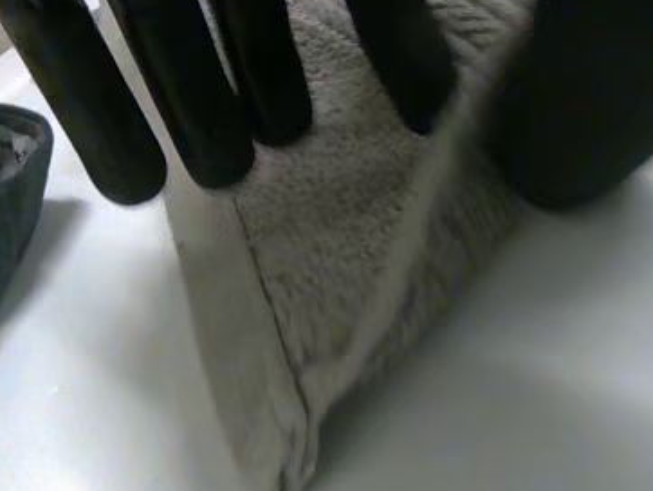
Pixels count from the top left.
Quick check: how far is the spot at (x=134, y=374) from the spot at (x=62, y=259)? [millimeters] Approximately 61 mm.
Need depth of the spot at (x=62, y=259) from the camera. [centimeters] I'd estimate 20.2 cm.
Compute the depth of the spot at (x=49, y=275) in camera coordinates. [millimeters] I'd say 199 mm.
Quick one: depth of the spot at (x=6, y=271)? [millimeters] Roughly 198 mm from the viewpoint.
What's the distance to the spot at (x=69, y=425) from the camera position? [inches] The spot at (x=69, y=425) sits about 6.0 in away.
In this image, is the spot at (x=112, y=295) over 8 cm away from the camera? yes
